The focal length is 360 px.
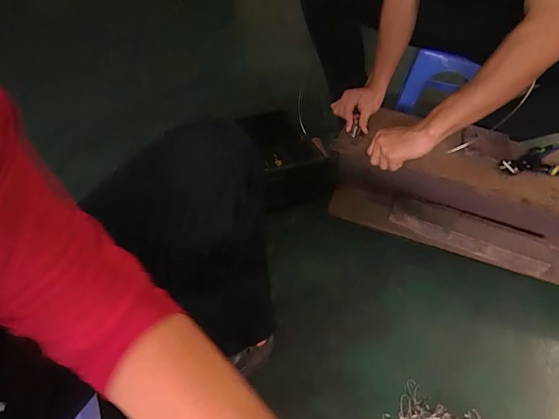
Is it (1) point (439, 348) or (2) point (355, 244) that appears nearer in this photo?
(1) point (439, 348)

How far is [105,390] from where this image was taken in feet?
0.881

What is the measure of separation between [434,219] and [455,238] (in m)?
0.086

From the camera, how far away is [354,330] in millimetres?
689

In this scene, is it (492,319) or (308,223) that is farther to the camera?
(308,223)

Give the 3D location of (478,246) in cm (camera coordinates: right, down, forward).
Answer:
(45.1, 8.5, 77.4)

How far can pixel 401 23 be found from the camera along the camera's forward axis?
2.574ft

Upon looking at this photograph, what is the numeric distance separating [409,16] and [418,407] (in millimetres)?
794

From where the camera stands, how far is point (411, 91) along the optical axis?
1170 mm

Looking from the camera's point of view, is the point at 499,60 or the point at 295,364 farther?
the point at 295,364

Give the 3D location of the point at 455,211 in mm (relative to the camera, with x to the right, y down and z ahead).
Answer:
(429, 5, 833)

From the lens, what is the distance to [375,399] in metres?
0.596

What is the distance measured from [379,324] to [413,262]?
17.8 centimetres

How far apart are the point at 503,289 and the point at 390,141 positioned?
0.431 m

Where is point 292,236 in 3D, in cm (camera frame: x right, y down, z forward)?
(3.3, 6.3, 82.0)

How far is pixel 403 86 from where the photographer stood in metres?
1.153

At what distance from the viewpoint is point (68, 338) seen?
0.829ft

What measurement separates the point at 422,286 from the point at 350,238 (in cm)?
19.3

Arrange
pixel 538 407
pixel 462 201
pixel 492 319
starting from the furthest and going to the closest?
1. pixel 462 201
2. pixel 492 319
3. pixel 538 407

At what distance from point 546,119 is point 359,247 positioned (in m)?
0.496

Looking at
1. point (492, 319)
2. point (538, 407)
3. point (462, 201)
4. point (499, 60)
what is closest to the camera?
point (499, 60)

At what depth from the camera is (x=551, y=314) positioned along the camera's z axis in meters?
0.710

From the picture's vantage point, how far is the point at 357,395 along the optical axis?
0.602 m
